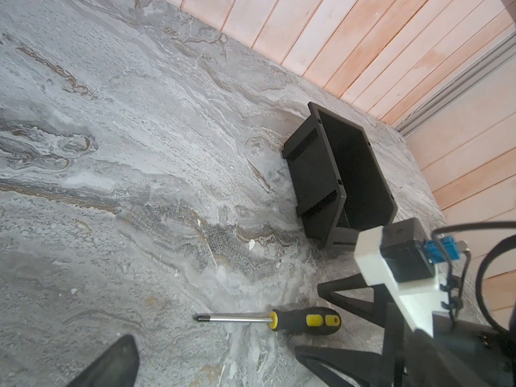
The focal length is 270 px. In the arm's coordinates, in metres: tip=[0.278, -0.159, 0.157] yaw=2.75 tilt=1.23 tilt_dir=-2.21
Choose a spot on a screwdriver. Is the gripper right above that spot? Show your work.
Screwdriver: pixel (316, 320)
Where the gripper would land: (155, 383)
Gap right in the picture ~ 0.136 m
Gap up in the picture ~ 0.055 m
Picture right, in the arm's axes = (cos(yaw), sin(yaw)) = (cos(2.75), sin(2.75)) = (-0.924, 0.382)
Picture up, in the arm's axes = (-sin(yaw), cos(yaw)) = (-0.382, -0.924)
Move = gap right * picture right + gap up * picture up = 0.136 * (-0.924, 0.382) + 0.055 * (-0.382, -0.924) = (-0.147, 0.001) m
Goal = tip + move = (0.278, -0.159) + (-0.147, 0.001) = (0.131, -0.158) m
Distance to move = sqrt((-0.147)**2 + 0.001**2) = 0.147 m
Lined up (within 0.02 m)? 0.147 >= 0.02, so no
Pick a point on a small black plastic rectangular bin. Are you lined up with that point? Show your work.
Small black plastic rectangular bin: pixel (332, 194)
Where the gripper would land: (155, 383)
Gap right in the picture ~ 0.133 m
Gap up in the picture ~ 0.171 m
Picture right, in the arm's axes = (cos(yaw), sin(yaw)) = (cos(2.75), sin(2.75)) = (-0.924, 0.382)
Picture up, in the arm's axes = (-sin(yaw), cos(yaw)) = (-0.382, -0.924)
Move = gap right * picture right + gap up * picture up = 0.133 * (-0.924, 0.382) + 0.171 * (-0.382, -0.924) = (-0.188, -0.107) m
Goal = tip + move = (0.278, -0.159) + (-0.188, -0.107) = (0.090, -0.266) m
Distance to move = sqrt((-0.188)**2 + (-0.107)**2) = 0.216 m
Lined up (within 0.02 m)? 0.216 >= 0.02, so no
